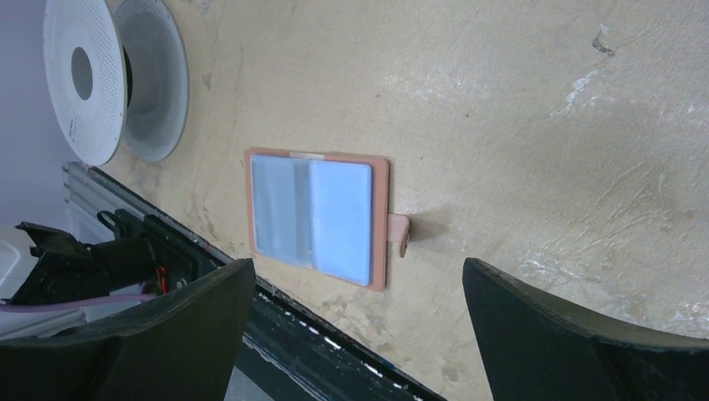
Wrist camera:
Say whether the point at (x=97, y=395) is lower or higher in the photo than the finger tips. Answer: lower
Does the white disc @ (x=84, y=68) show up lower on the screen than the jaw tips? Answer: no
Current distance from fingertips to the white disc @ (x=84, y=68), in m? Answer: 0.42 metres
